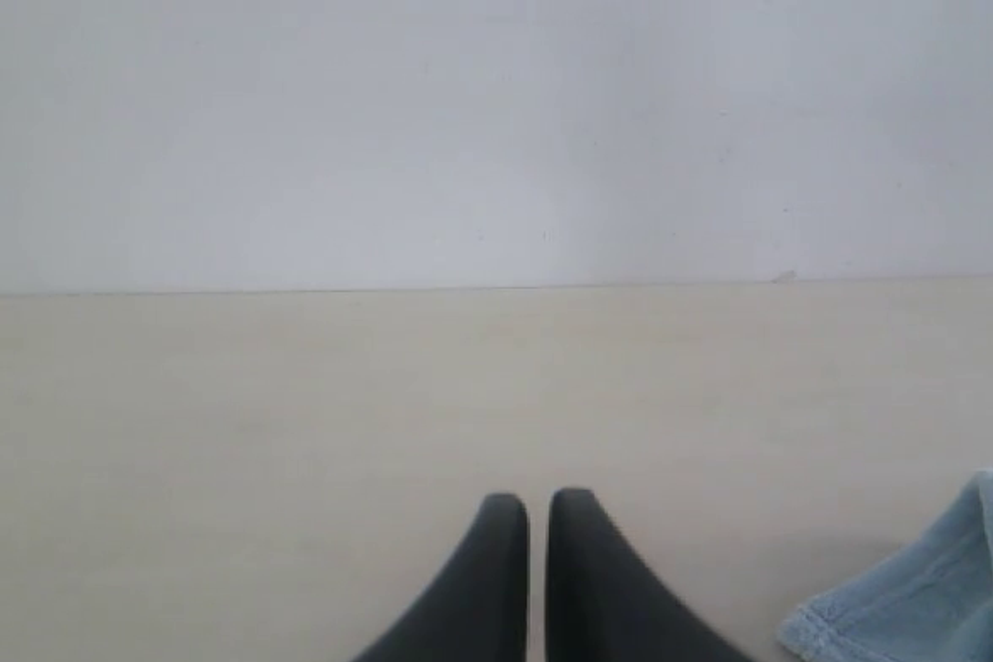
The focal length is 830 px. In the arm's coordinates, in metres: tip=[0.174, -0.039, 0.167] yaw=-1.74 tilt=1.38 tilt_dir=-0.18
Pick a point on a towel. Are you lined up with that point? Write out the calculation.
Towel: at (958, 634)
Going straight down, the gripper lands: below the picture
Gap right in the picture ≈ 0.197 m
Gap up in the picture ≈ 0.171 m
Picture right, in the arm's axes = (cos(yaw), sin(yaw)) = (cos(-1.74), sin(-1.74)) = (-0.168, -0.986)
Picture up, in the arm's axes = (-sin(yaw), cos(yaw)) = (0.986, -0.168)
Move = gap right × picture right + gap up × picture up = 0.197 × (-0.168, -0.986) + 0.171 × (0.986, -0.168) = (0.136, -0.223) m
Goal = tip + move = (0.174, -0.039) + (0.136, -0.223) = (0.310, -0.262) m
Distance to move = √(0.136² + (-0.223)²) = 0.261 m
Lined up (within 0.02 m)? 0.261 ≥ 0.02, so no
